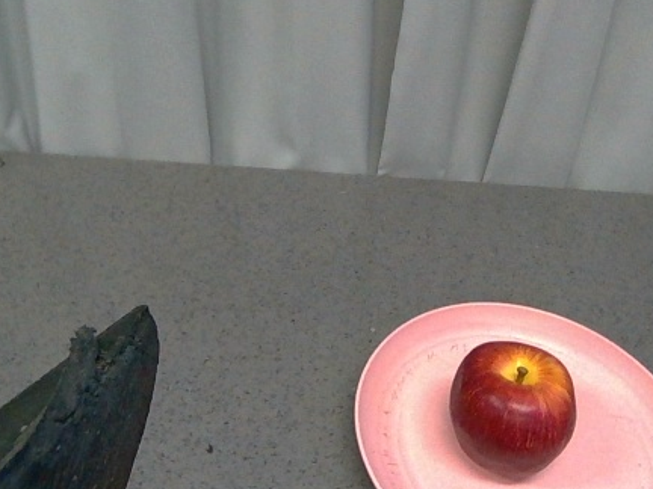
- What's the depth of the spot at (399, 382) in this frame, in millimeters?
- About 445 mm.
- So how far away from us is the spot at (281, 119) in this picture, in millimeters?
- About 696 mm.
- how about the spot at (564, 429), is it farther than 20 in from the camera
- No.
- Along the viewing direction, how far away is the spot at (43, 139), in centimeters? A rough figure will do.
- About 74 cm.
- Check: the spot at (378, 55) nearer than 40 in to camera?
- Yes.
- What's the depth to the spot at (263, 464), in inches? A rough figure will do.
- About 16 in.
